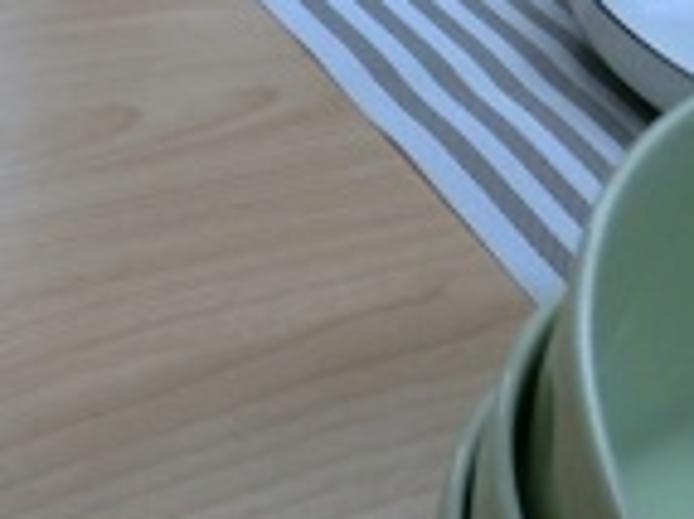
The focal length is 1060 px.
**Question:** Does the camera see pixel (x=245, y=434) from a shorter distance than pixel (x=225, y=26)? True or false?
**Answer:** true

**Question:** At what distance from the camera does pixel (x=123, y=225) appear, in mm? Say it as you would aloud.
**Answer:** two hundred seventy-five millimetres

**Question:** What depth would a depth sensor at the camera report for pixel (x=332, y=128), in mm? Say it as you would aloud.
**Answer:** three hundred thirty-six millimetres

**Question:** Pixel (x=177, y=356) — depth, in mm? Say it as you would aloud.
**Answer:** two hundred forty-five millimetres

